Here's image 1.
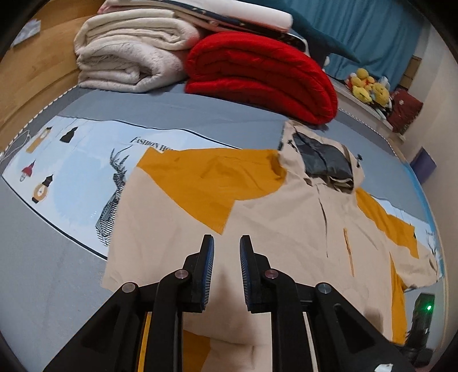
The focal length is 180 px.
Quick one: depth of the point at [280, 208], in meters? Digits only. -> 0.293
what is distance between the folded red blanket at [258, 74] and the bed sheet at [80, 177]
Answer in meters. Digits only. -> 0.559
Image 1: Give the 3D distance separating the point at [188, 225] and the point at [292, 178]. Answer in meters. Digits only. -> 0.221
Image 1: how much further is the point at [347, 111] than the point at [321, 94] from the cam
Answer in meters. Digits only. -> 0.430
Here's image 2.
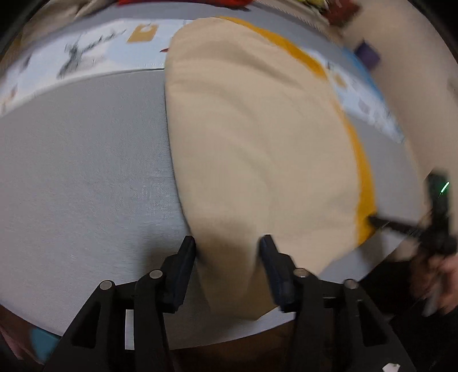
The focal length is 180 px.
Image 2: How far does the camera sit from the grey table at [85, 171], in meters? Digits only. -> 0.154
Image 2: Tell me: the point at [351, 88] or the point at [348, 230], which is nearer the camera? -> point at [348, 230]
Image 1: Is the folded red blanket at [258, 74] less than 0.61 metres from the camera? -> Yes.
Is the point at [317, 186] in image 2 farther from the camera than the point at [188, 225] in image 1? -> No.
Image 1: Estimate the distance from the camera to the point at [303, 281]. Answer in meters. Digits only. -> 0.228
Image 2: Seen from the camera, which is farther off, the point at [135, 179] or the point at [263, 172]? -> point at [135, 179]
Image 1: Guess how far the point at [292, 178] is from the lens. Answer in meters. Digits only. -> 0.337
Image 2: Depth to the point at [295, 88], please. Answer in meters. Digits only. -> 0.165
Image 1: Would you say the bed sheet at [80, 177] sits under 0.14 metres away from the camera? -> No.
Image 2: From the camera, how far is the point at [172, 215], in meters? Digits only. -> 0.175
